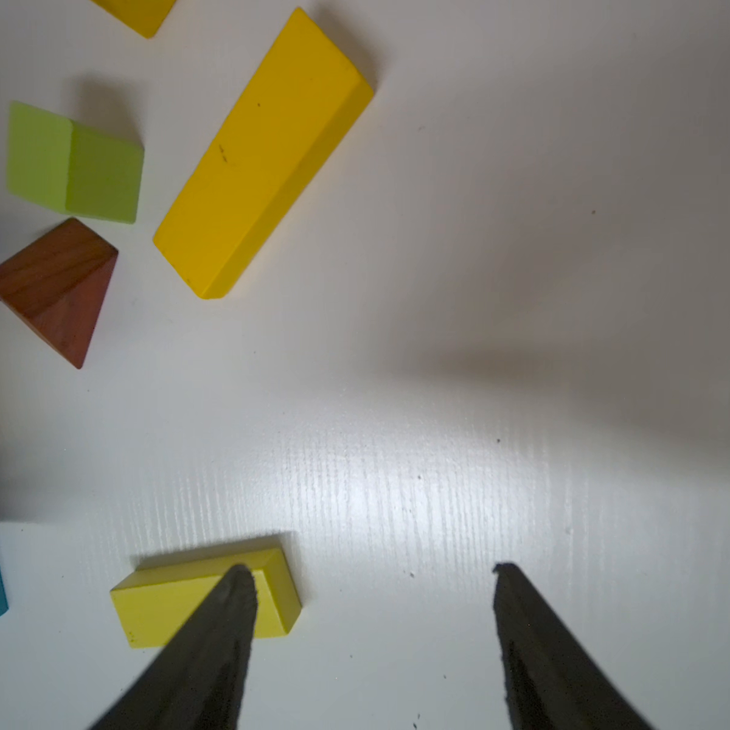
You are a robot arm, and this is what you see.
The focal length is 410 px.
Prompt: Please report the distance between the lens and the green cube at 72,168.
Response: Somewhere near 142 millimeters.

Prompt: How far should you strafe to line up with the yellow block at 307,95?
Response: Just about 20 millimeters left.

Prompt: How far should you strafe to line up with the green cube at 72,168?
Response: It's 104 millimeters left.

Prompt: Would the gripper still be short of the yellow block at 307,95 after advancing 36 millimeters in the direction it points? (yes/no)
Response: yes

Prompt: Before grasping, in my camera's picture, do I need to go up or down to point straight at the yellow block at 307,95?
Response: The gripper should go up.

